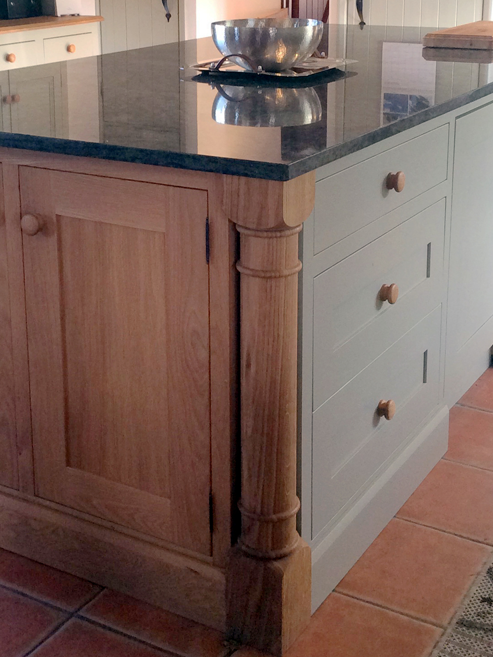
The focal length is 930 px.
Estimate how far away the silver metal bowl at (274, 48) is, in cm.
205.5
